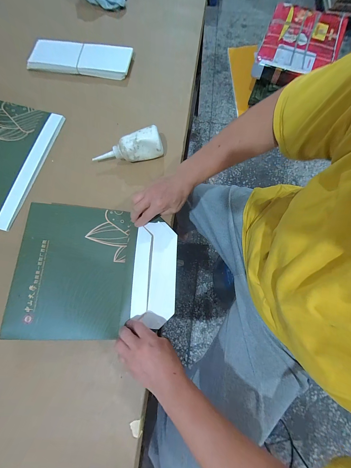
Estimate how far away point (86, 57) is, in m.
0.526
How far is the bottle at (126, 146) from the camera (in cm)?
45.1
